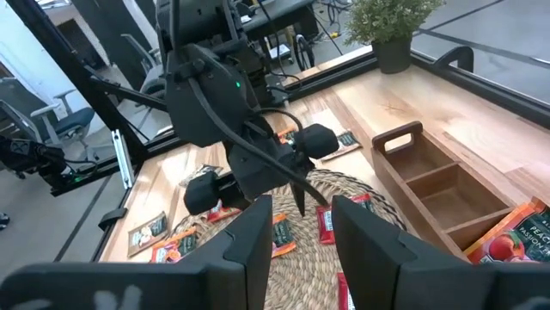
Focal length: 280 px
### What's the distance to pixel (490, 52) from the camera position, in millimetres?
around 2158 millimetres

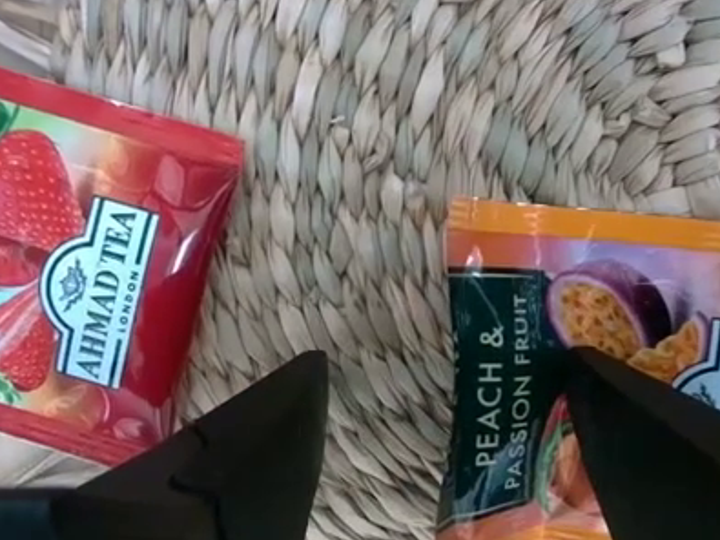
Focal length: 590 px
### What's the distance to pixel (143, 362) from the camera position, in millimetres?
around 110 millimetres

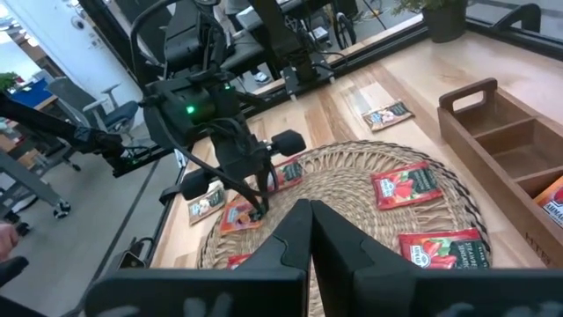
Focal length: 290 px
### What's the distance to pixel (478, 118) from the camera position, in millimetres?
around 386 millimetres

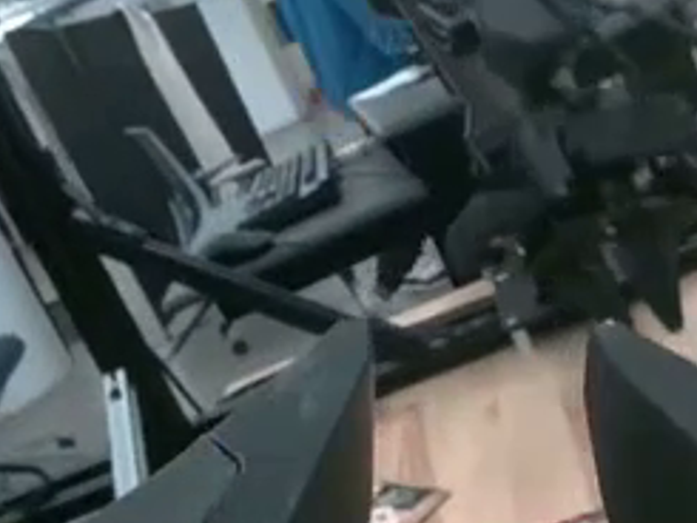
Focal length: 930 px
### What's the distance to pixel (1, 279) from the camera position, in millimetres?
around 3835 millimetres

